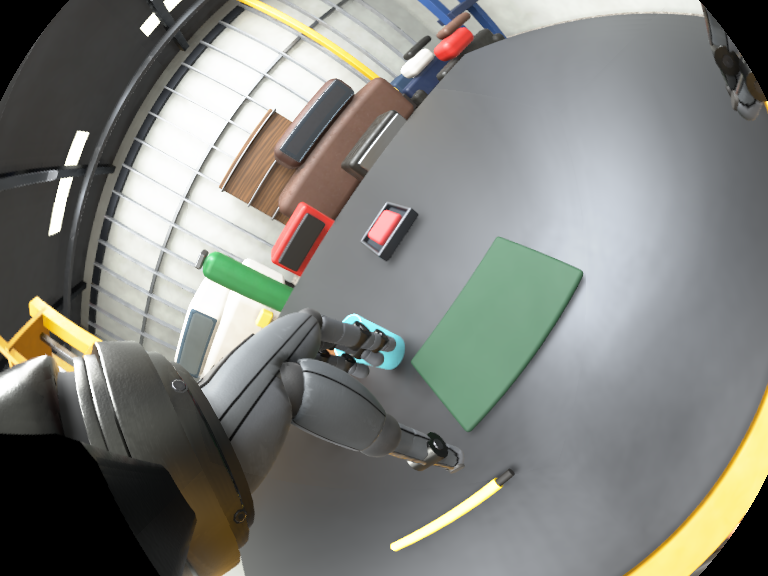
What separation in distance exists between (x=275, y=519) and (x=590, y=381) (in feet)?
2.454

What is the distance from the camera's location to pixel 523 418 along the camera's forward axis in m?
0.213

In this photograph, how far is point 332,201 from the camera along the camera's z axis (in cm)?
272.8

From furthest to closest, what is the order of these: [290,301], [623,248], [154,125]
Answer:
[154,125] → [290,301] → [623,248]

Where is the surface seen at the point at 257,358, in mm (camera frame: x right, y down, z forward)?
(-38, 21, 70)

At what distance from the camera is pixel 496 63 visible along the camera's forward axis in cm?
55.7

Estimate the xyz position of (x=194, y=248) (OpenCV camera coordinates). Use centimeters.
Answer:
(-309.0, -64.4, 337.4)

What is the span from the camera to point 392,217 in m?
0.535

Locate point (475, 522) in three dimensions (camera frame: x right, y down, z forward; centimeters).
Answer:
(9.9, 25.3, 18.3)

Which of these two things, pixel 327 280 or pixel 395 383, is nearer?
pixel 395 383

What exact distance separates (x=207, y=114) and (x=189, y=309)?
2.915m

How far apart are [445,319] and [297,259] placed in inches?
78.24

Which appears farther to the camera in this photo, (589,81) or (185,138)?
(185,138)

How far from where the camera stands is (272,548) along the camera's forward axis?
1.264 feet

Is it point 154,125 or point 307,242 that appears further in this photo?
point 154,125

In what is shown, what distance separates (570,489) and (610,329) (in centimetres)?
15.7

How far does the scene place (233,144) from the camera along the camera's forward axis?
301.8cm

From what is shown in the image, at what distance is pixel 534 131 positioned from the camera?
349mm

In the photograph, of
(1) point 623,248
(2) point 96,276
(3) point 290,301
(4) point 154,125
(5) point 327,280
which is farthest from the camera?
(2) point 96,276

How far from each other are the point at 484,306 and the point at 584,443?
19.9 centimetres

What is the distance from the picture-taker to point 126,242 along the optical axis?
272.4cm

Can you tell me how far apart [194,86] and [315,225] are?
3459 millimetres

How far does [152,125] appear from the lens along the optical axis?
2.234 metres
